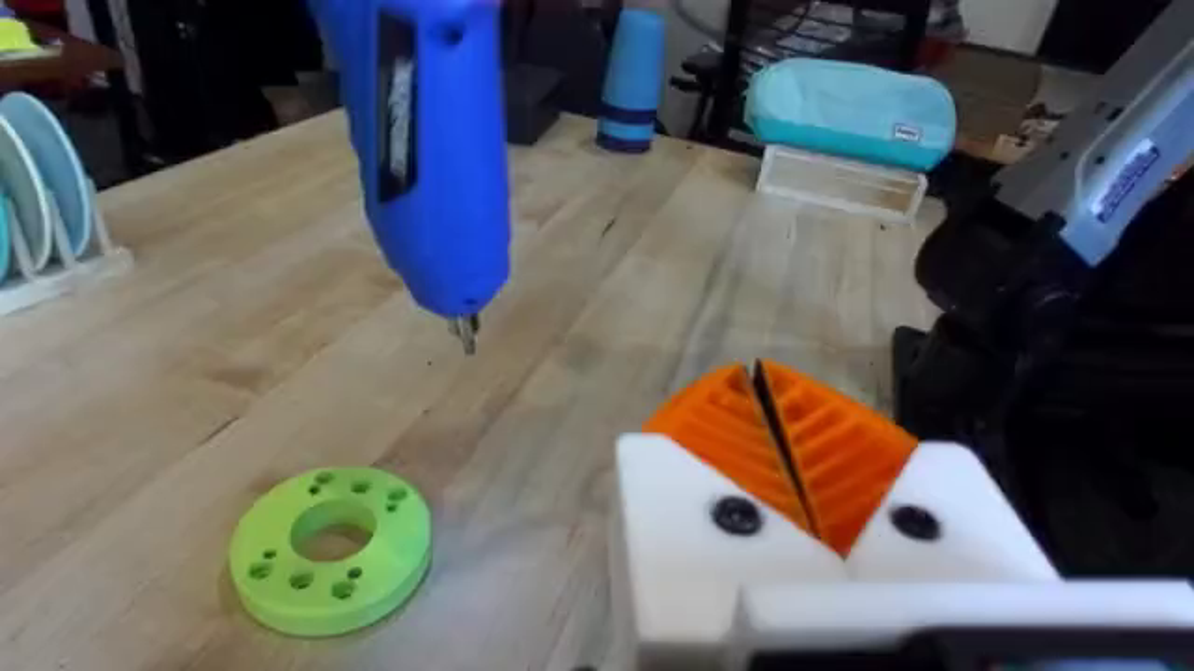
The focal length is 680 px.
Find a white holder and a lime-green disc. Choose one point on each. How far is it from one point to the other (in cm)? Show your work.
White holder: pixel (855, 187), depth ≈ 79.8 cm
Lime-green disc: pixel (312, 597), depth ≈ 29.3 cm
Offset across the image ≈ 52.0 cm
Depth offset = 79.8 - 29.3 = 50.5 cm
Distance = √(offset across the image² + depth offset²) = √(52.0² + 50.5²) = 72.5 cm
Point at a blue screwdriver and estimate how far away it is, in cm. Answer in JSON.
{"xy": [416, 47], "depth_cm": 17.4}
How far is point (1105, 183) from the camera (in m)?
0.372
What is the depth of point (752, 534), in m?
0.127
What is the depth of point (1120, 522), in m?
1.437
